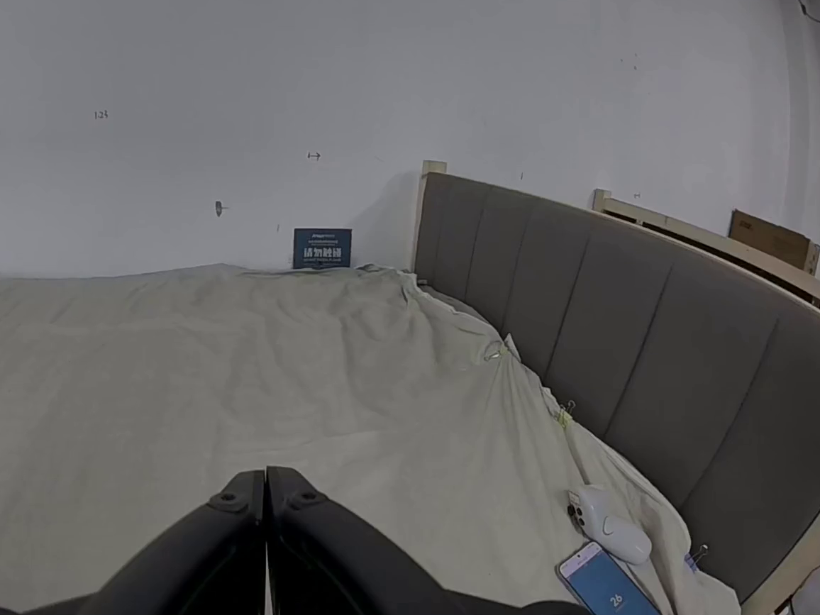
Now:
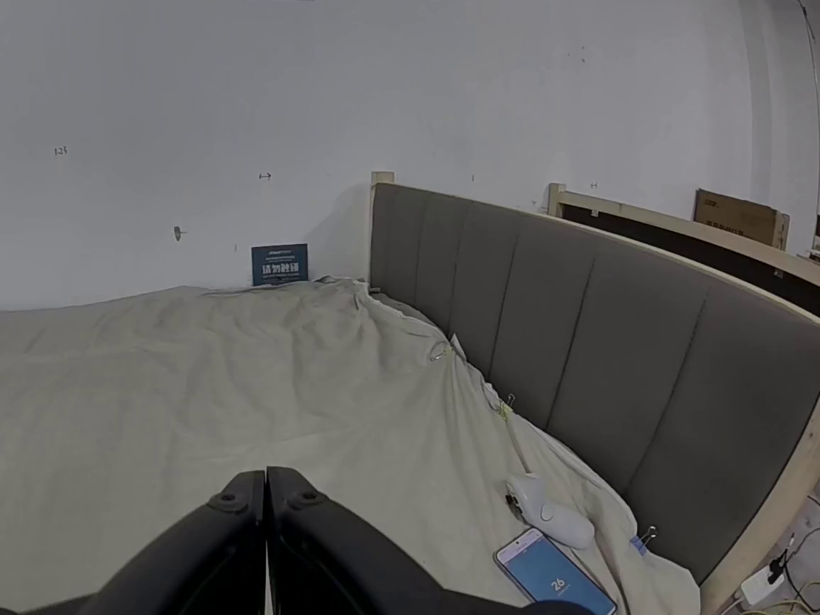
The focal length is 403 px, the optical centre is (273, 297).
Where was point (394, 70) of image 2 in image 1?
[451, 59]
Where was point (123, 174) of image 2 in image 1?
[166, 143]
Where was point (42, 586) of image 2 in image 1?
[69, 589]
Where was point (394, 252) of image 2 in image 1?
[444, 245]
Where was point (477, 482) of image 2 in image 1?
[539, 491]
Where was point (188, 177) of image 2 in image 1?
[234, 151]
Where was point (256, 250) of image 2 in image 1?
[299, 232]
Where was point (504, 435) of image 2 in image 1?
[564, 443]
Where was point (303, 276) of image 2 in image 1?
[345, 262]
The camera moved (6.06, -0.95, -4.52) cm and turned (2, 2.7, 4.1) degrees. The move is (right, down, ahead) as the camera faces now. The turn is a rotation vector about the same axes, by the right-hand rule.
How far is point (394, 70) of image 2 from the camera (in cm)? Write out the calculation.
Same point in image 1: (451, 59)
Lens distortion: too large to triangulate
Estimated depth ~ 112.4 cm
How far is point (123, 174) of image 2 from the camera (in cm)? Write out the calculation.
Same point in image 1: (166, 143)
Lens distortion: too large to triangulate
Estimated depth ~ 110.3 cm
